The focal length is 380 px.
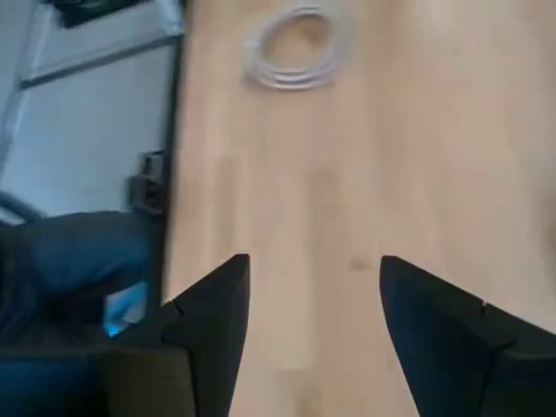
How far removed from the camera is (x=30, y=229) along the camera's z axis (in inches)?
34.73

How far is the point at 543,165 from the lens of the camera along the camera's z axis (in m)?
0.376

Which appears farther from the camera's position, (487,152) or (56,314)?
(56,314)

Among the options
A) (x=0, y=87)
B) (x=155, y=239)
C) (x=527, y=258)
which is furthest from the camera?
(x=0, y=87)

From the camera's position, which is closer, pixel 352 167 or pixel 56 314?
pixel 352 167

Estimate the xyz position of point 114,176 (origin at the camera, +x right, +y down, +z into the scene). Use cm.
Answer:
(-74.5, -14.5, 172.0)

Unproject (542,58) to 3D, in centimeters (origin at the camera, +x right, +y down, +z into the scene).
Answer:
(29.8, -16.9, 41.4)

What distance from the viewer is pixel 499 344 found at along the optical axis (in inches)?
2.37

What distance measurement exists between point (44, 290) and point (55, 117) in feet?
4.990

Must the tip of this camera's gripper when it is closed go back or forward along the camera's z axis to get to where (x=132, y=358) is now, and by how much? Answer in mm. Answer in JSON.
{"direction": "back", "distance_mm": 69}

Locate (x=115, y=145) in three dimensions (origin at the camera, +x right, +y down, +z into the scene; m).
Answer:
(-0.770, -0.299, 1.787)

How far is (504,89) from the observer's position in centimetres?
41.6

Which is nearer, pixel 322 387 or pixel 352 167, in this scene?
pixel 322 387

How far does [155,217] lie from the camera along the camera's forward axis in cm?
50.1

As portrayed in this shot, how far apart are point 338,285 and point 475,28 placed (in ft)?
1.171

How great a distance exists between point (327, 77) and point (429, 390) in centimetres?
47.7

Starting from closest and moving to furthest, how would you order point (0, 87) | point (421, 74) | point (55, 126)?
point (421, 74) → point (55, 126) → point (0, 87)

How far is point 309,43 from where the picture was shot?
534 millimetres

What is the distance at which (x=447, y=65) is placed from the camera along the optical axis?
45.1 cm

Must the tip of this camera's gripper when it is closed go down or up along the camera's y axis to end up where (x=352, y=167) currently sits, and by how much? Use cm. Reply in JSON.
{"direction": "up", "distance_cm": 6.7}

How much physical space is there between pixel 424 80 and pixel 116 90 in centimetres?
183.6

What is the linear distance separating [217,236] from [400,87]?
0.963 ft

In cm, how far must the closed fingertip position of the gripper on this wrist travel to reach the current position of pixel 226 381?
4.1

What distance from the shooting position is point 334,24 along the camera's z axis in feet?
1.715

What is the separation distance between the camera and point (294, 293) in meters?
0.415

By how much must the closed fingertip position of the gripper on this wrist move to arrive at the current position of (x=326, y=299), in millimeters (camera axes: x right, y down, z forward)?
(39, 79, 293)

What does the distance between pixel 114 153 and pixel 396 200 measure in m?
1.647
